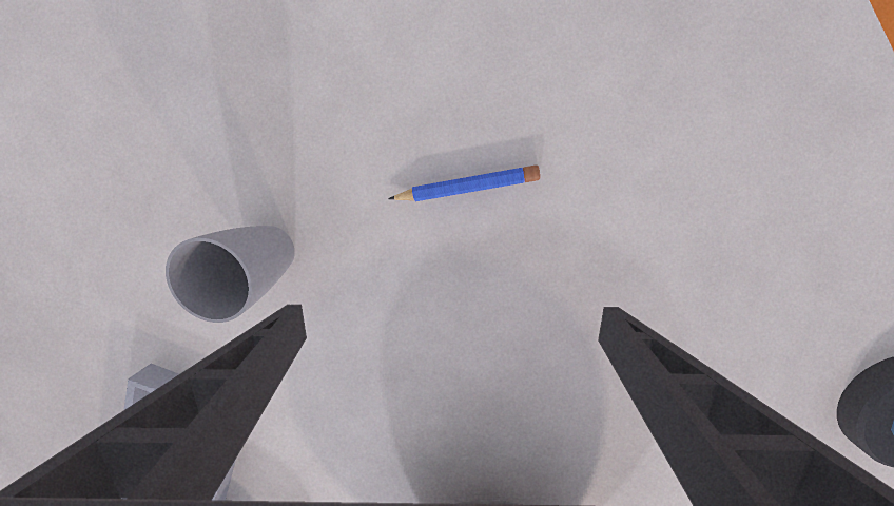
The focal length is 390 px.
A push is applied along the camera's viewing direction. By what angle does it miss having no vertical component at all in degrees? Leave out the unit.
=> 73
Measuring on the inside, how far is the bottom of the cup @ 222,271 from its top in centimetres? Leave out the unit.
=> 7.0
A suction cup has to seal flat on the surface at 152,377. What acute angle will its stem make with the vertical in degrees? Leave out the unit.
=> 90
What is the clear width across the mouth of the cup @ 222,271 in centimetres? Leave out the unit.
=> 5.2
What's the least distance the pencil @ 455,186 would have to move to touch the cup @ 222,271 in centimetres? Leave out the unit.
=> 8.6
